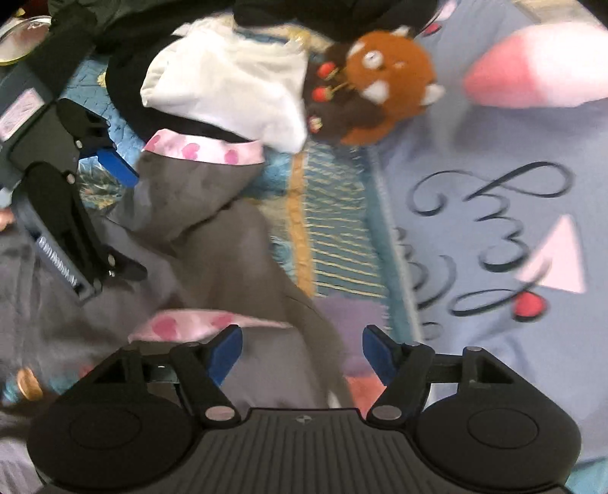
[INFO] camera-nearest of pixel 440,110 and pixel 137,193: pixel 137,193
[INFO] lens-to-pixel 89,232 distance (meters): 0.138
[INFO] larger camera distance pixel 194,39 or pixel 402,223: pixel 402,223
[INFO] depth reading for pixel 333,393 (meters): 0.212
[INFO] pixel 224,209 camera depth (meters): 0.319
[INFO] dist pixel 137,193 to pixel 402,223 (meters): 0.384
